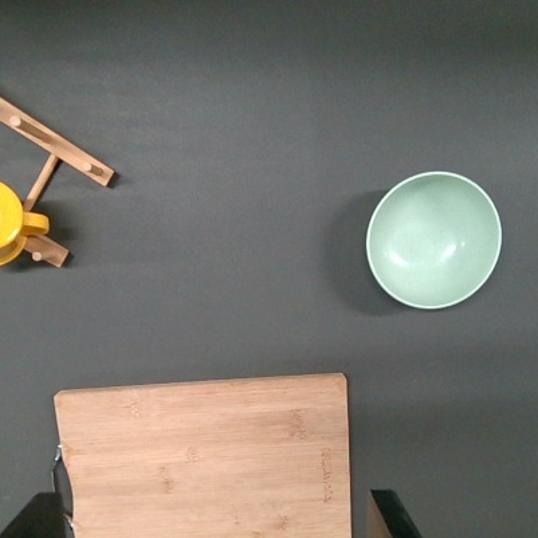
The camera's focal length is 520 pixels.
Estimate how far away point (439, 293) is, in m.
0.544
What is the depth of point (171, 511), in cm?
61.3
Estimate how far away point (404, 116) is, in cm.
54.4
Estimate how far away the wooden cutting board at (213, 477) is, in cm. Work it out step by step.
True span ≈ 32.5 cm
Edges: (71, 486), (348, 469)
Span in pixels = √((348 − 71)² + (486 − 469)²) = 278 px
Depth = focal length × true span / span in pixels = 520 × 32.5 / 278 = 60.8 cm
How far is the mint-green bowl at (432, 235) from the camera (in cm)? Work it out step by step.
True span ≈ 13.6 cm
Edges: (434, 172), (434, 307)
Span in pixels = 307 − 172 = 135 px
Depth = focal length × true span / span in pixels = 520 × 13.6 / 135 = 52.4 cm
